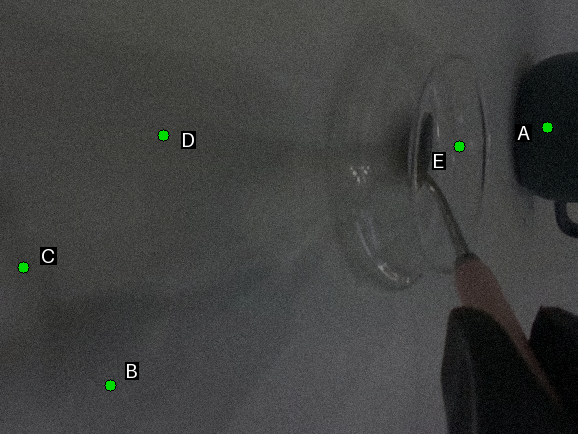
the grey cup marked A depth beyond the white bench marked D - 209 mm
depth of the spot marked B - 109 mm
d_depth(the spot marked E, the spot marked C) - 168 mm
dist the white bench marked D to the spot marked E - 180 mm
